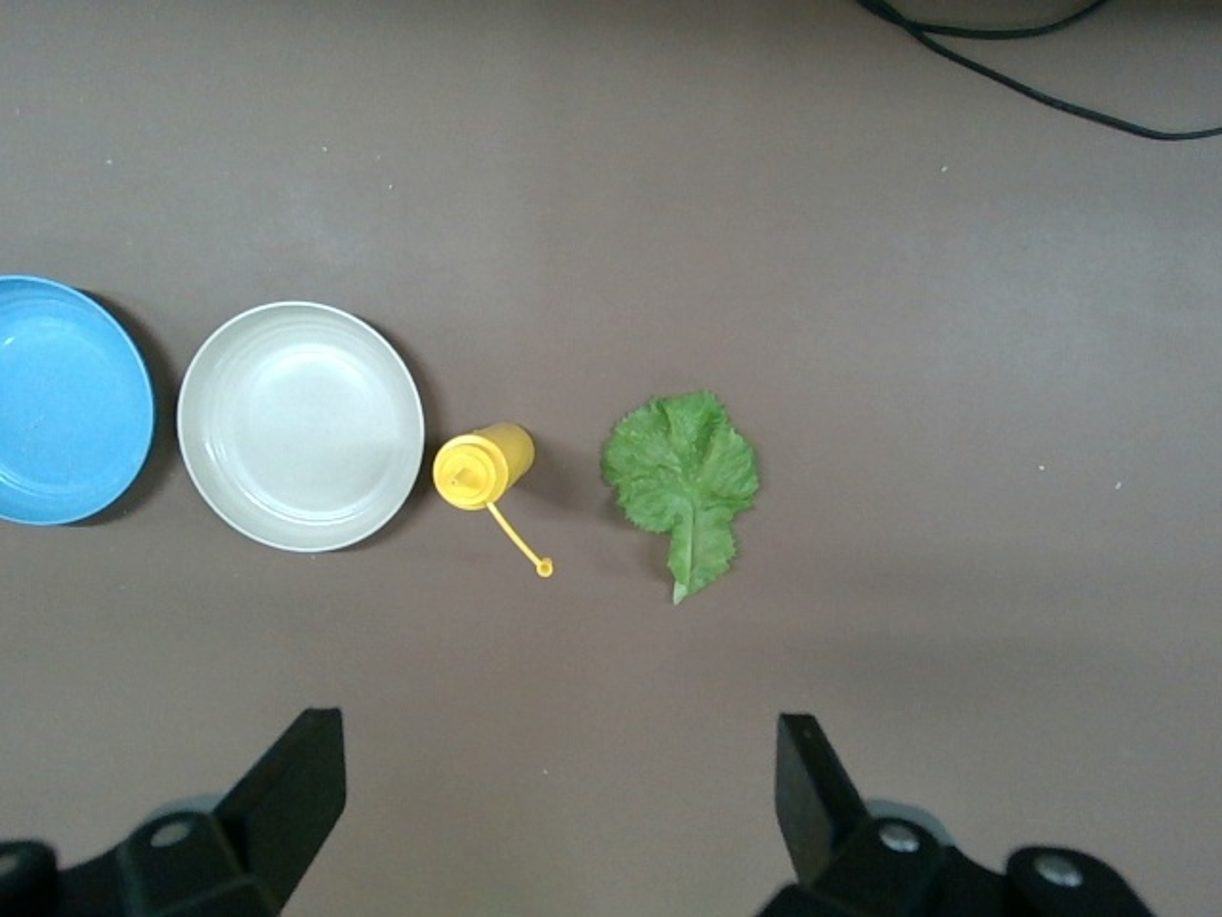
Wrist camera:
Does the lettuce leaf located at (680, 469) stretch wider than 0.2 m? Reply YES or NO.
NO
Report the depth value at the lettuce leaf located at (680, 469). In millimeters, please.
I'd say 587 mm.
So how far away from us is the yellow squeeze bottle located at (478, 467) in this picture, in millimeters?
453 mm from the camera.
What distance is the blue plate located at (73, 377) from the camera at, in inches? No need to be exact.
Looks like 23 in.
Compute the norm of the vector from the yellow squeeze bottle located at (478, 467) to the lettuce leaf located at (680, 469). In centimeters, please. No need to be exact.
They're about 19 cm apart.
